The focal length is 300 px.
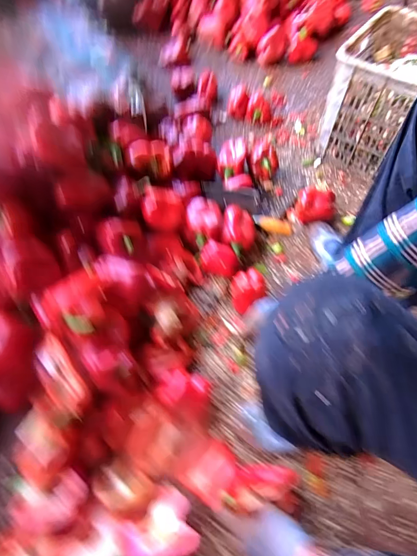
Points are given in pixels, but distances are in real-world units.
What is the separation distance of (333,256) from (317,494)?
0.479m

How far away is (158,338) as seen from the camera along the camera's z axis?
609 millimetres

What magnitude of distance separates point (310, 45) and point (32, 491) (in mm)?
1601

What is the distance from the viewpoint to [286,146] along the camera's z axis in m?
1.006

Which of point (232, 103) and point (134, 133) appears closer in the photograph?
point (134, 133)

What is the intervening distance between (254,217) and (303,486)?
0.598m

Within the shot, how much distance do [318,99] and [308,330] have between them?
1205 mm

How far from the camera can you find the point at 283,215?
84.3 centimetres

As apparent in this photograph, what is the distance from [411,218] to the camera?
1.167 ft

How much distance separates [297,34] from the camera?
1206 mm

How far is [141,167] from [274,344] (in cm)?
63.3

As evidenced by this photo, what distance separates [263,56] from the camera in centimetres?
120.9

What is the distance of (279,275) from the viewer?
76.0 centimetres

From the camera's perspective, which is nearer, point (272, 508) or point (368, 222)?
point (272, 508)

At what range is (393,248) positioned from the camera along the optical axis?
37.7 centimetres

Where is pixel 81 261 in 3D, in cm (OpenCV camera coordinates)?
(-24.6, -3.3, 61.1)

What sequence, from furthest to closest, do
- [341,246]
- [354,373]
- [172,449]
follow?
[341,246], [172,449], [354,373]

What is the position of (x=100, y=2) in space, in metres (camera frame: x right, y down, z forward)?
(-0.494, -1.270, 1.412)

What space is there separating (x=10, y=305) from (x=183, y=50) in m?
1.262

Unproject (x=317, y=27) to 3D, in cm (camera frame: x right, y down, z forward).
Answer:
(46.4, -106.0, 124.4)

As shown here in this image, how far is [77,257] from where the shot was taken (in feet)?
1.997

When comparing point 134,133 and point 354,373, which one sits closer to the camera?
point 354,373

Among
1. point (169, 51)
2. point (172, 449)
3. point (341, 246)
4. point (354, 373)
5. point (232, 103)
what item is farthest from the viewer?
point (169, 51)
